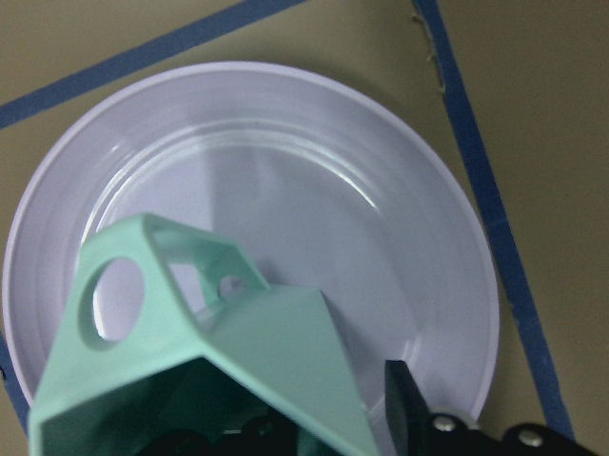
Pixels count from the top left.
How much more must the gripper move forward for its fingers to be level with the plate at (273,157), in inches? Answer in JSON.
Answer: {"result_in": 1.4}
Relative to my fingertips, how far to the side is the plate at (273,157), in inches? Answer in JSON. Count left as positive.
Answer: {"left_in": 1.1}
